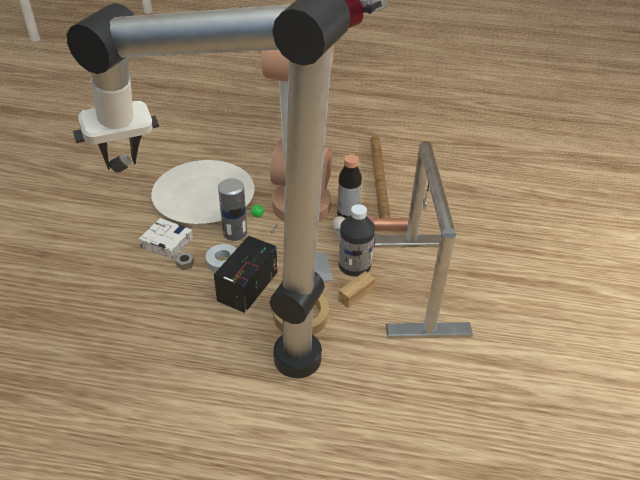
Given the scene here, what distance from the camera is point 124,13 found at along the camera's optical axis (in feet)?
2.776

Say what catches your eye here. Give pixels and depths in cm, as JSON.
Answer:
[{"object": "block", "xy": [356, 289], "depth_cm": 128.8}]

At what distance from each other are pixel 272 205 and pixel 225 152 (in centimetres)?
24.9

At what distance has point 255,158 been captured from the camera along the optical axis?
164.8 cm

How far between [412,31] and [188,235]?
3.869 feet

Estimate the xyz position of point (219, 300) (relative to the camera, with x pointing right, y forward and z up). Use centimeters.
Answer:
(-19.5, 129.2, -11.7)

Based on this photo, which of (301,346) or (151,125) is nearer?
(151,125)

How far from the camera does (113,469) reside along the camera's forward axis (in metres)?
1.039

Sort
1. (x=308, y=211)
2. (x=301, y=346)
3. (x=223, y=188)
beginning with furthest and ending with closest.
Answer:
(x=223, y=188)
(x=301, y=346)
(x=308, y=211)

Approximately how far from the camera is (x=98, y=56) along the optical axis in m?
0.830

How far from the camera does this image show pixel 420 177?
1300mm

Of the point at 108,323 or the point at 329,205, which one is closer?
the point at 108,323

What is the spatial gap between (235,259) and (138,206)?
1.164 feet

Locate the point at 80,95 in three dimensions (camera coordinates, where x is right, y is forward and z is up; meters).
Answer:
(-0.664, 1.849, 0.401)

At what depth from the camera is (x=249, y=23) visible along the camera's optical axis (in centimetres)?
76.1

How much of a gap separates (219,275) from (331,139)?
612 millimetres

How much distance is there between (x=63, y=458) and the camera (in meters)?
1.051

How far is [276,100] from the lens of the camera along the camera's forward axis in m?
1.851
